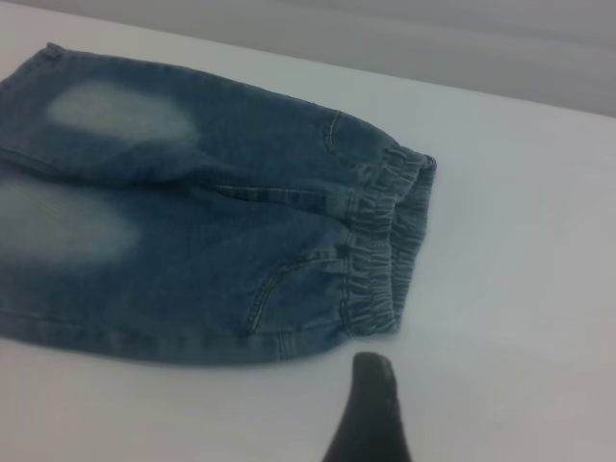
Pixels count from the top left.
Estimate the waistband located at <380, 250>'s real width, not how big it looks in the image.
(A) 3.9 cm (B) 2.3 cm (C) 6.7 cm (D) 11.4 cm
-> C
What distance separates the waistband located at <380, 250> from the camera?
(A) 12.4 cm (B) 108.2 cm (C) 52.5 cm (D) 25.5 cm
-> C
